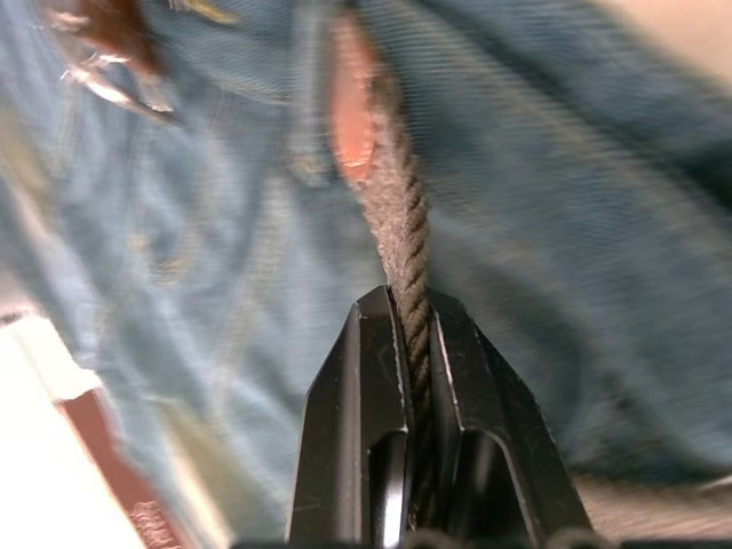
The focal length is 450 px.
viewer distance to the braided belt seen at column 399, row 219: 8.2 cm
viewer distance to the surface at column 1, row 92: 27.0 cm
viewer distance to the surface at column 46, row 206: 28.7 cm
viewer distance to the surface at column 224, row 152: 15.5 cm
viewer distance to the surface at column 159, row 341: 25.7 cm
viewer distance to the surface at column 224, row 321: 20.1 cm
